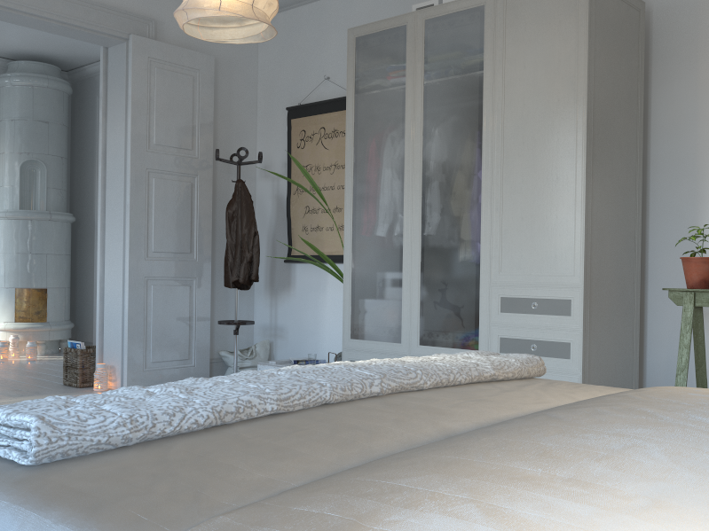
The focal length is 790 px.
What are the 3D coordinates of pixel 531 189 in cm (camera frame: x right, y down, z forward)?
(81, -35, 360)

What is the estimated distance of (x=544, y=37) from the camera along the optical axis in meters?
3.58

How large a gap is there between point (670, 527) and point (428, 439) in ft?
1.84

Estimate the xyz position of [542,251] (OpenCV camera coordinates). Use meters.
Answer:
(0.85, -0.06, 3.56)

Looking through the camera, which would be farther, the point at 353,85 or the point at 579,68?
the point at 353,85

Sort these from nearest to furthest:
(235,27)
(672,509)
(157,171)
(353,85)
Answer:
(672,509), (235,27), (353,85), (157,171)

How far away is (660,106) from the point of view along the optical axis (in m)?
3.95

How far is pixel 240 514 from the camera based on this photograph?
86 cm

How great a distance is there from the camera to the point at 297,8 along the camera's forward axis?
5.75 m

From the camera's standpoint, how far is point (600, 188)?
139 inches

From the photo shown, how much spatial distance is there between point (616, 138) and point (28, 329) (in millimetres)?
5590

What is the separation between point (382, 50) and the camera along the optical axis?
730 cm

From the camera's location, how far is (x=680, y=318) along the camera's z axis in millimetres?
3866

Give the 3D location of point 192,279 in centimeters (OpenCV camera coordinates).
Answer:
(-113, 10, 550)

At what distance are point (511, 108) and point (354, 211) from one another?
3.72m

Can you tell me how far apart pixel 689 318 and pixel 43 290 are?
5836mm

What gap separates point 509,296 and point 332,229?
2016 mm

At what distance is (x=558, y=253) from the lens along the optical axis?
351 cm

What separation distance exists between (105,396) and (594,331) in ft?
8.65

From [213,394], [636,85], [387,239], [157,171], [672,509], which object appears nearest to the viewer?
[672,509]

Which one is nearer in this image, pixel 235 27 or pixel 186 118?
pixel 235 27

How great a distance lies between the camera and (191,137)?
216 inches

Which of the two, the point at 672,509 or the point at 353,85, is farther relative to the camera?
the point at 353,85
